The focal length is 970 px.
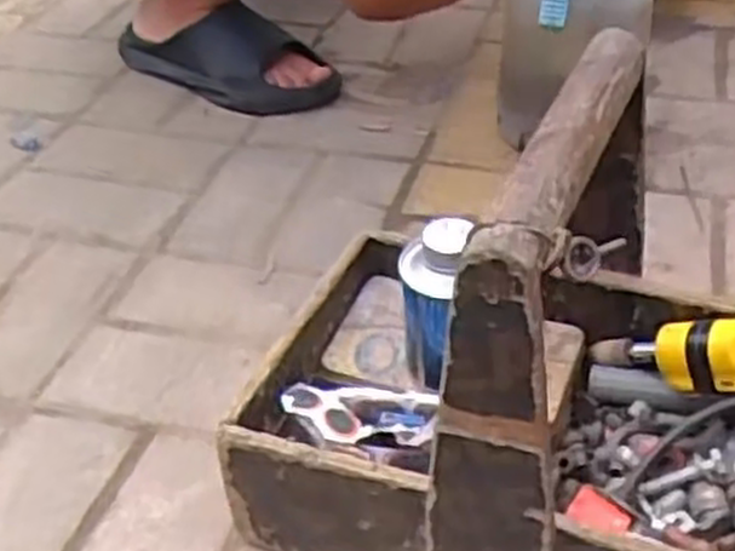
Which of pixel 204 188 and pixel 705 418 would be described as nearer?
pixel 705 418

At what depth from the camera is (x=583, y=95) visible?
49.9 centimetres

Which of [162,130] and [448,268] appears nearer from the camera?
[448,268]

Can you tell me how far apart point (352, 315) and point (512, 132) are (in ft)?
1.198

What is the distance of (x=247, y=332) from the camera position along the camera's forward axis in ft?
2.624

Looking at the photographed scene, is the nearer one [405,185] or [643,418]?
[643,418]

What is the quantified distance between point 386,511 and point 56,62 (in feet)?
2.652

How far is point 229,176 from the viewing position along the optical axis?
985 millimetres

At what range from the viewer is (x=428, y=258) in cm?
60.6

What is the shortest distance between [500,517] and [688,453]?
184mm

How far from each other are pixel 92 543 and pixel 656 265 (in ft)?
1.662

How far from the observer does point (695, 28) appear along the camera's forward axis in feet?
3.856

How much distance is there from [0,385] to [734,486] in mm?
538

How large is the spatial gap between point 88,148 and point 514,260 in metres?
0.721

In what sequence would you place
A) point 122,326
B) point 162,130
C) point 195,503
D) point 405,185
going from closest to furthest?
1. point 195,503
2. point 122,326
3. point 405,185
4. point 162,130

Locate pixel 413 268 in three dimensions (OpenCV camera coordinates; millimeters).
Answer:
(30, -5, 618)

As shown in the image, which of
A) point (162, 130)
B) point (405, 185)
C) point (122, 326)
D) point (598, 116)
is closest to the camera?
point (598, 116)

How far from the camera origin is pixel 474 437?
47.7cm

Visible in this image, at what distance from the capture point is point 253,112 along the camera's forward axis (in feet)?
3.508

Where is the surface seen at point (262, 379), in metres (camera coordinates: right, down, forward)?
(-0.065, 0.065, 0.618)

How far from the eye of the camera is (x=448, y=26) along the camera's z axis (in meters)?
1.225

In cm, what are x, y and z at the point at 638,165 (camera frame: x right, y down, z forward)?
(17.3, -7.0, 60.5)

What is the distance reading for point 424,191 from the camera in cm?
92.5
